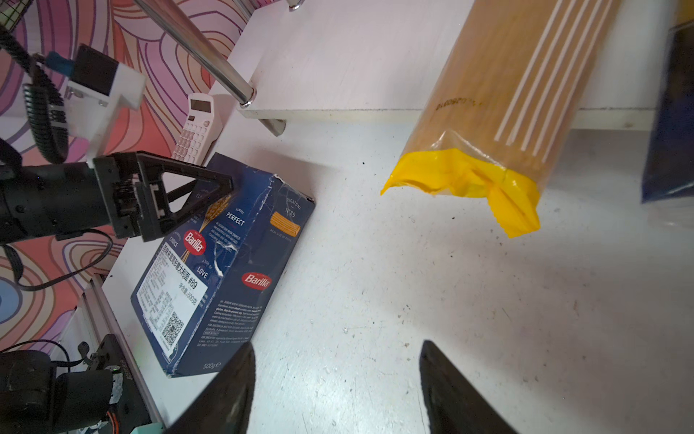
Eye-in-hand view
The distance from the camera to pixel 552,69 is 12.3 centimeters.
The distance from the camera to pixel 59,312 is 52.0 centimeters.
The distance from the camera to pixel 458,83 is 14.2 centimeters.
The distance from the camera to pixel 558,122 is 11.8 centimeters.
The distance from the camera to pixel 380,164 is 26.5 centimeters.
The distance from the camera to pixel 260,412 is 23.5 centimeters.
